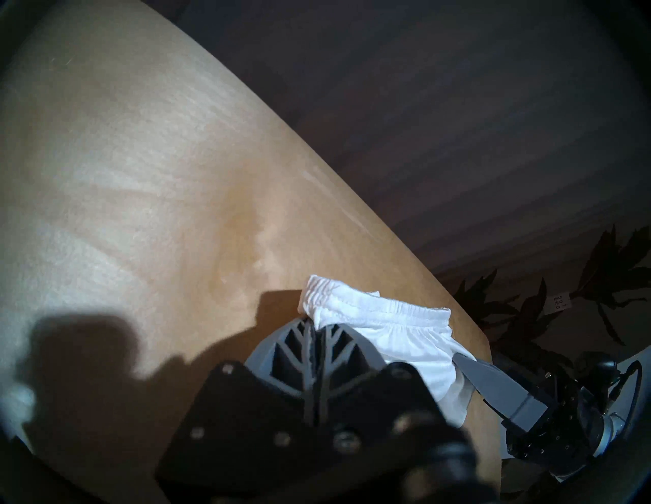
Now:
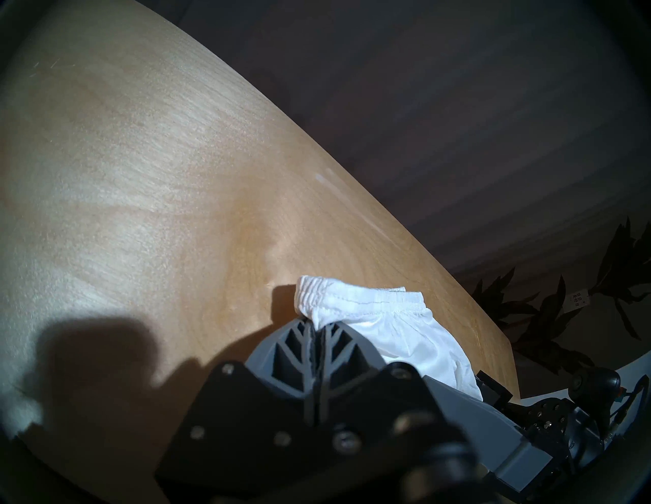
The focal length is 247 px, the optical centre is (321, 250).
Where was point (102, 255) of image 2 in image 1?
[116, 231]
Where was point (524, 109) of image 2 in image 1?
[512, 115]
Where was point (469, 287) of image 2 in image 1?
[452, 287]
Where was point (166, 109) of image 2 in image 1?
[171, 108]
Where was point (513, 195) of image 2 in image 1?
[497, 199]
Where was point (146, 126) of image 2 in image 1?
[153, 122]
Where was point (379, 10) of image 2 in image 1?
[375, 14]
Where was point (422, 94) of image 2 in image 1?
[412, 98]
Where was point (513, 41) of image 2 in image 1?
[505, 49]
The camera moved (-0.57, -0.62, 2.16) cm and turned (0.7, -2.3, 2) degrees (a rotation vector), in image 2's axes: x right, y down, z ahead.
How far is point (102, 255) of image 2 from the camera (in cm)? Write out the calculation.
In image 1: (116, 231)
Lens distortion: too large to triangulate
Depth by eye ≈ 8.2 cm
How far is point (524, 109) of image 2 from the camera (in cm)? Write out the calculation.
In image 1: (512, 115)
Lens distortion: too large to triangulate
Depth by eye ≈ 60.3 cm
